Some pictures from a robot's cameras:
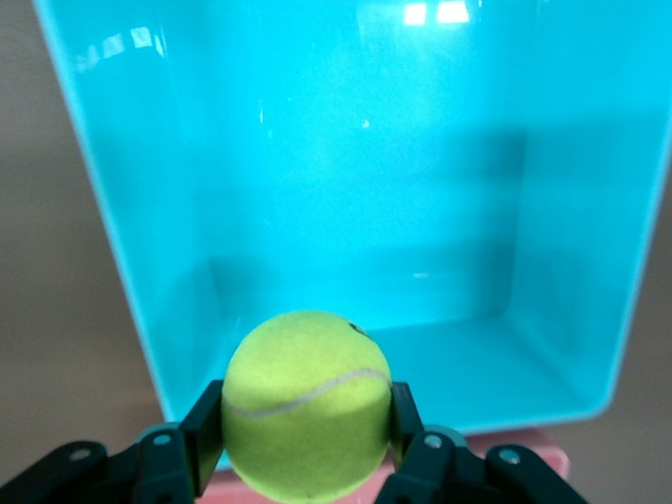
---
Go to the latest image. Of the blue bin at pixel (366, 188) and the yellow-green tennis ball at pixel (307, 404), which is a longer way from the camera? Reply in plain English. I think the blue bin.
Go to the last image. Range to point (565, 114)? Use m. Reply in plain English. Close to 0.215 meters.
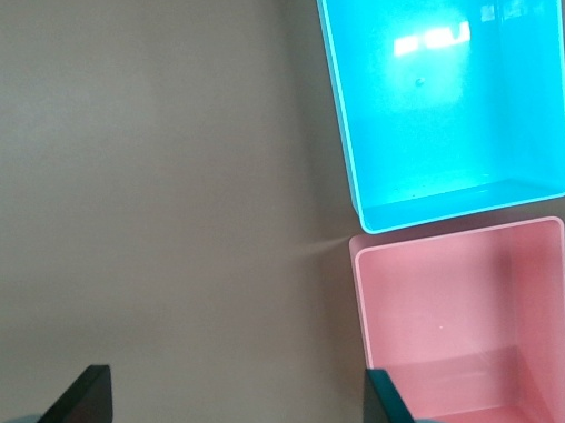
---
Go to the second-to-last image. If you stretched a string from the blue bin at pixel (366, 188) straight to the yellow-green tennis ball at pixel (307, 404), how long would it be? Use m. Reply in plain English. I get 0.172 meters.
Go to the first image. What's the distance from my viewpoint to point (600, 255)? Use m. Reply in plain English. Around 0.199 meters.
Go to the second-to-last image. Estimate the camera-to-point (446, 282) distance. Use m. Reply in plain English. About 0.302 meters.
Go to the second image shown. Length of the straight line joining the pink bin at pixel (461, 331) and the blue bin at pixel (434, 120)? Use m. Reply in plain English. Roughly 0.298 meters in a straight line.
